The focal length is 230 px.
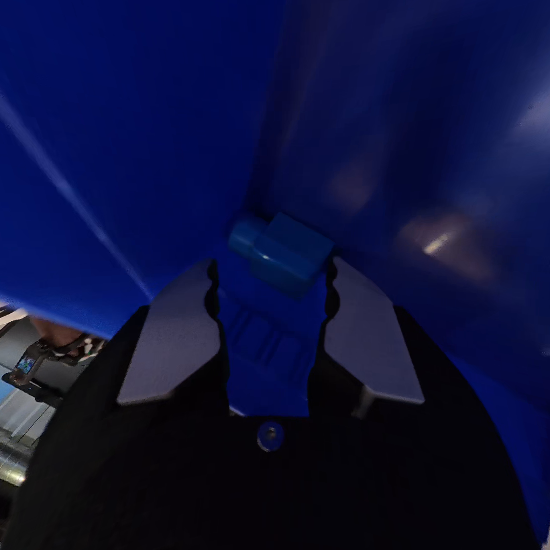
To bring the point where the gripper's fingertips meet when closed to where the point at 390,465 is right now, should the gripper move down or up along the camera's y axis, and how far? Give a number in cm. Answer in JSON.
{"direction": "down", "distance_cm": 4.6}

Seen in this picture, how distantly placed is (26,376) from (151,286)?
72.7 centimetres

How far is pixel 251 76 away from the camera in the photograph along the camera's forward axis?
2.92 inches

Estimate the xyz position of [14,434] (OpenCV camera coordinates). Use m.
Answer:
(-3.442, 2.114, 3.049)

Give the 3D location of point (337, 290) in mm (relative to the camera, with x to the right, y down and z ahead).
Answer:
(26, 6, 98)

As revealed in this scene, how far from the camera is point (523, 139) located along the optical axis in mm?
65

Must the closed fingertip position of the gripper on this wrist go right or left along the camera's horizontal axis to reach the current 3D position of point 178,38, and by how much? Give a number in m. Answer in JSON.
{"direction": "left", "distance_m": 0.018}

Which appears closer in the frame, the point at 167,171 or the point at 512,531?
the point at 512,531

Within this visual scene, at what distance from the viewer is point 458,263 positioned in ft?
0.347

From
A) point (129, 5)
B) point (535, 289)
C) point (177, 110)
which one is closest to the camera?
point (129, 5)

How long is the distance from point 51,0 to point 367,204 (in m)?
0.102

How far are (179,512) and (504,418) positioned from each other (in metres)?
0.224

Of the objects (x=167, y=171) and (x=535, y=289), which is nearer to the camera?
(x=167, y=171)

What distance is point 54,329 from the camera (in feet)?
1.874

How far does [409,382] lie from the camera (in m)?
0.063

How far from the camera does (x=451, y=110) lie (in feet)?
0.222

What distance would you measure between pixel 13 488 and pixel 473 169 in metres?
5.115

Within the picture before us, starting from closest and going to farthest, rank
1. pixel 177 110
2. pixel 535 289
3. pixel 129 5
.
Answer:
1. pixel 129 5
2. pixel 177 110
3. pixel 535 289

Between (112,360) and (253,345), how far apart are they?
8.1cm

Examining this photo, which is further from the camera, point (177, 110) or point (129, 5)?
point (177, 110)

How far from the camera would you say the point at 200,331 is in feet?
0.257

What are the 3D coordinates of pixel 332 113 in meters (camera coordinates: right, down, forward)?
(0.021, -0.058, 0.083)

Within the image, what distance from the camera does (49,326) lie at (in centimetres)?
56.4

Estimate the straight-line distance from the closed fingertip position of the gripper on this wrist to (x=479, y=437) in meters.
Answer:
0.113

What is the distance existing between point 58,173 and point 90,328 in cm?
6.8

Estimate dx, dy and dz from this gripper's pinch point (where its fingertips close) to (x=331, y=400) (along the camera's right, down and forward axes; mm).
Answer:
(15, 41, -85)

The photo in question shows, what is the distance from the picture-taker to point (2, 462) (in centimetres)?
269.2
